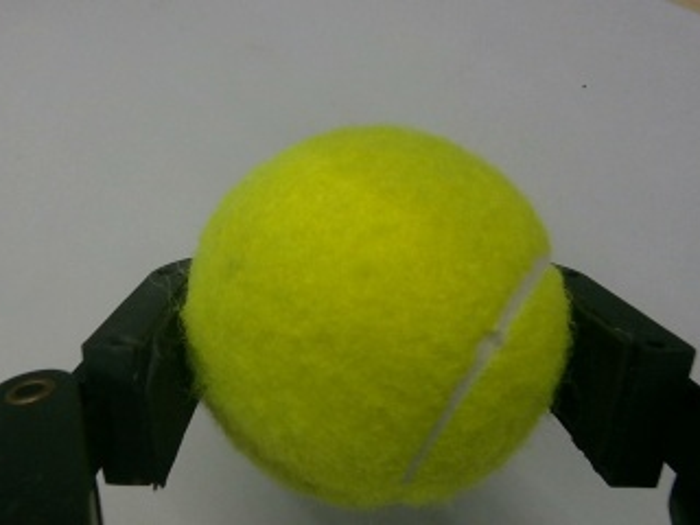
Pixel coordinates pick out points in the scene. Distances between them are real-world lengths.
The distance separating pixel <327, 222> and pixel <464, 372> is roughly 2.8 cm.
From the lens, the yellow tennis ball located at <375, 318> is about 6.3 cm away.
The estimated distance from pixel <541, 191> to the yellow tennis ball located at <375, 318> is 13.8 cm.
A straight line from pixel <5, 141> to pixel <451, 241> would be 20.0 cm long.
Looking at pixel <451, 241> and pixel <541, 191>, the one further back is pixel <541, 191>.
